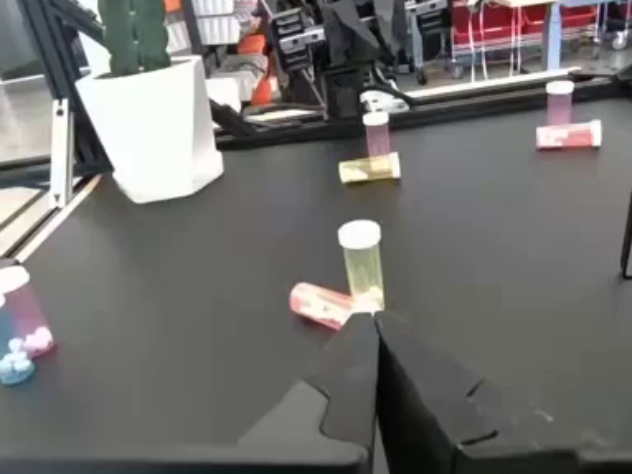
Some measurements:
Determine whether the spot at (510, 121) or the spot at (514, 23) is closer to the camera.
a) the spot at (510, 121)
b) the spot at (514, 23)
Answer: a
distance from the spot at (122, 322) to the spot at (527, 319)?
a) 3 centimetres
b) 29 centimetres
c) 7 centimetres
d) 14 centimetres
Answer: b
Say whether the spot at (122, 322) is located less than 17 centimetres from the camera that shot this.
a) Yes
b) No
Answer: b
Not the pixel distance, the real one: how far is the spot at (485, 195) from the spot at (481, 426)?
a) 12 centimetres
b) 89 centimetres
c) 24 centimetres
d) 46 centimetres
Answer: d
